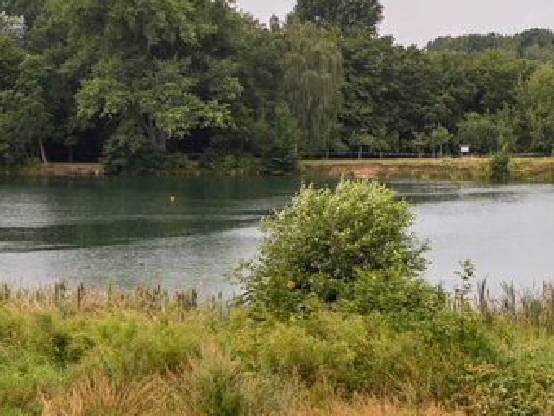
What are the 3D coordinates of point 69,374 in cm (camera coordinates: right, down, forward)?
(-308, 249, 1711)

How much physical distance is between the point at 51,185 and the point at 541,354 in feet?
206

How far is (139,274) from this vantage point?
35.9 m

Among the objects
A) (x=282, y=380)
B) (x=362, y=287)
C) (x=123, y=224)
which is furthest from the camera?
(x=123, y=224)

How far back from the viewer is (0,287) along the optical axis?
87.5 feet

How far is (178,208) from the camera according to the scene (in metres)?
60.2

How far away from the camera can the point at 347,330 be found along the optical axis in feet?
51.0

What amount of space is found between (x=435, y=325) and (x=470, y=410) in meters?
2.32

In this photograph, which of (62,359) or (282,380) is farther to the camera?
(62,359)

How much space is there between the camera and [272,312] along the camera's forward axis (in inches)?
729

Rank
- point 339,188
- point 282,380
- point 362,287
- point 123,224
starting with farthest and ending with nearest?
point 123,224 > point 339,188 > point 362,287 > point 282,380

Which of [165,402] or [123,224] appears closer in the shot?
[165,402]

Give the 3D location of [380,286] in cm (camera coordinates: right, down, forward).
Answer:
(166, 125, 1759)

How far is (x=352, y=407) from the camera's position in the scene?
13.8 m

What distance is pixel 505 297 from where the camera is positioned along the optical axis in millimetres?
24050

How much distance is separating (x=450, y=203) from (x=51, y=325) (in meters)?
44.7

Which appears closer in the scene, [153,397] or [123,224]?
[153,397]

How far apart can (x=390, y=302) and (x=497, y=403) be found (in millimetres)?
4888

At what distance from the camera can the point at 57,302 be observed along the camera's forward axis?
24380 millimetres

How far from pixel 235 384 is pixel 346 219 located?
6078mm

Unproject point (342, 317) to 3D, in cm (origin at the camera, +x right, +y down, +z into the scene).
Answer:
(101, 165, 1673)

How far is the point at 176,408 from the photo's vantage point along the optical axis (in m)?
14.6

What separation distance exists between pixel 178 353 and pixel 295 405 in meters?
3.15
